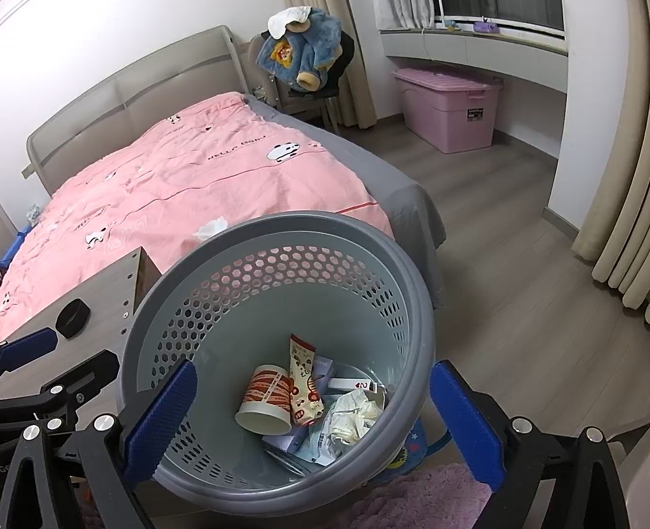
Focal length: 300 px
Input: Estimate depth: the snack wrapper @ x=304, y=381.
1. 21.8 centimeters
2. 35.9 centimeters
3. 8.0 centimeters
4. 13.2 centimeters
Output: 2
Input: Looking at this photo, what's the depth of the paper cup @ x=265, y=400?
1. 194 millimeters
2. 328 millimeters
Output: 2
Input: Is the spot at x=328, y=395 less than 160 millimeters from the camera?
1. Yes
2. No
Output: 2
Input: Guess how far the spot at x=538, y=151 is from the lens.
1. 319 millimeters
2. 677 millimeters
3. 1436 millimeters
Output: 3
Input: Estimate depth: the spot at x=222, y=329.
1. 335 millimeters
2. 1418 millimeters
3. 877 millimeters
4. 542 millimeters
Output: 1
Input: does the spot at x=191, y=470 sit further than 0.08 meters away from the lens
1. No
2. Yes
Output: 2
